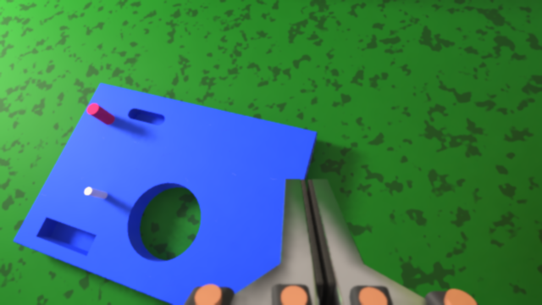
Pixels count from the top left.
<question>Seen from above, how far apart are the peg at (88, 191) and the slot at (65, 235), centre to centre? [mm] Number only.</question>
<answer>31</answer>
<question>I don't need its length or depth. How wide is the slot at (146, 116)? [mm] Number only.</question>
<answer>8</answer>
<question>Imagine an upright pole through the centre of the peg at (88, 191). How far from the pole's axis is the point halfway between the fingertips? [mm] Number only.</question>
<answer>125</answer>
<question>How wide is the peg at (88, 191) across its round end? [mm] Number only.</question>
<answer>5</answer>
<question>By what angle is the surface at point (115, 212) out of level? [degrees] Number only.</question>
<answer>0</answer>
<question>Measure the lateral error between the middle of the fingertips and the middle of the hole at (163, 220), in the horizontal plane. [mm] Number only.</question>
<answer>83</answer>
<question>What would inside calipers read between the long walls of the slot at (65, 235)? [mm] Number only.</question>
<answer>12</answer>
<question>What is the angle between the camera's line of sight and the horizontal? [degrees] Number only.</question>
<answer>70</answer>
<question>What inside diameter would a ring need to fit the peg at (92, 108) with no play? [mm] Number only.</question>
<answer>8</answer>
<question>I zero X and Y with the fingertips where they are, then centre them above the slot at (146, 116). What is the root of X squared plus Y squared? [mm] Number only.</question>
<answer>126</answer>
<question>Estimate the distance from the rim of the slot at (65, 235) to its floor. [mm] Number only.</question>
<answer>10</answer>
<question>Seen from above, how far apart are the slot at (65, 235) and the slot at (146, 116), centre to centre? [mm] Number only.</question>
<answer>87</answer>
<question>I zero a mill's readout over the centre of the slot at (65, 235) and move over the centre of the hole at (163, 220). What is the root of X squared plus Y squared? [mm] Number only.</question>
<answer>62</answer>
